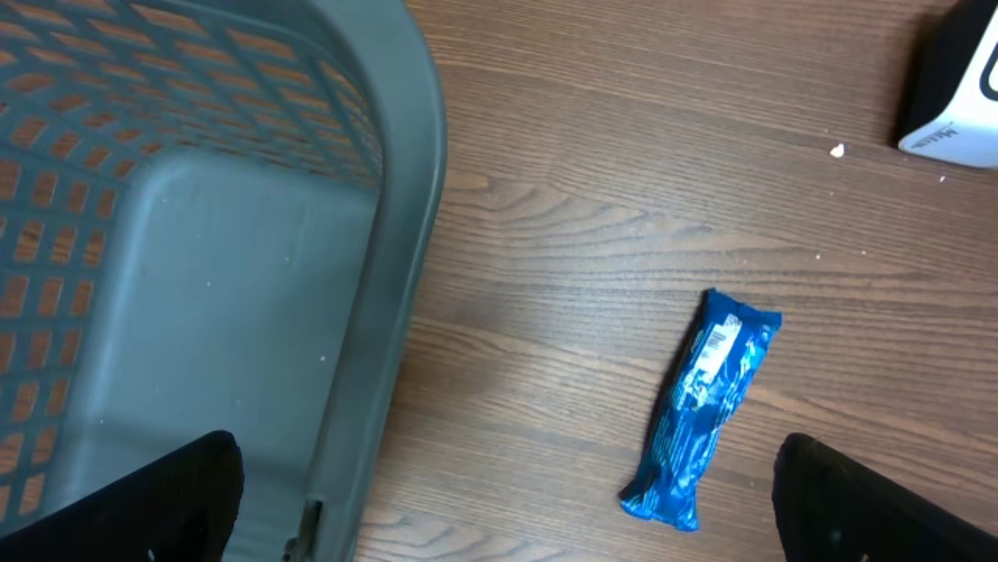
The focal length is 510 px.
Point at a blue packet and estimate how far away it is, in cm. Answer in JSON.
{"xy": [736, 328], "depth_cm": 38.5}
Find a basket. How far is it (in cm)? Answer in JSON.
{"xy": [223, 135], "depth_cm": 34.8}
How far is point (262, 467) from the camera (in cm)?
41.1
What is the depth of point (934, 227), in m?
0.414
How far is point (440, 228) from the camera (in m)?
0.416
